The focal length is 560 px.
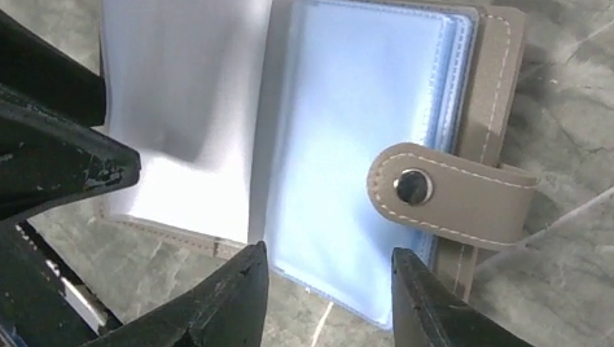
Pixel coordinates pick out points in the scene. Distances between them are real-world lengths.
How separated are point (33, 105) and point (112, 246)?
12.0 centimetres

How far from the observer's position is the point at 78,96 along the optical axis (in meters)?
0.21

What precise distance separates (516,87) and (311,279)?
0.303 ft

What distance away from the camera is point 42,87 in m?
0.20

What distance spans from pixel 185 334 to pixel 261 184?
0.12 meters

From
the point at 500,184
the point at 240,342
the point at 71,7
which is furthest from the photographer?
the point at 71,7

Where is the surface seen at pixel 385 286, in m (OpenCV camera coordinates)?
(0.025, 0.036, 0.176)

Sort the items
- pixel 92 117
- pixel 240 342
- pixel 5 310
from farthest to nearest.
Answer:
1. pixel 5 310
2. pixel 92 117
3. pixel 240 342

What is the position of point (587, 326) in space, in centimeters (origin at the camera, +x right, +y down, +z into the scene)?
(8.4, 4.6, 16.1)

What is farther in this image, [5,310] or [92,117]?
[5,310]

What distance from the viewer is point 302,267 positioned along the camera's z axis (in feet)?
0.65

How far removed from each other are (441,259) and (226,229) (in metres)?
0.09

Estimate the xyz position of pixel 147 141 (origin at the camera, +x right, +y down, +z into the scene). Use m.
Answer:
(-0.060, -0.012, 0.217)

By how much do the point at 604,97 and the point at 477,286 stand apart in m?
0.07

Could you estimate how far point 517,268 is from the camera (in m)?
0.17

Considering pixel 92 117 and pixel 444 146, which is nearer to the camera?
pixel 444 146

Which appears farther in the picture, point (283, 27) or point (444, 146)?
point (283, 27)

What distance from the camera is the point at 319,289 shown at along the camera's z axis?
0.19 meters

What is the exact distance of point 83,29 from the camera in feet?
0.84

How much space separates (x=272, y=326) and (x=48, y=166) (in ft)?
0.34

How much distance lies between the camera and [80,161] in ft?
0.59

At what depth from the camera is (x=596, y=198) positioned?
0.506 ft

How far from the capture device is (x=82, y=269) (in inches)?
11.24
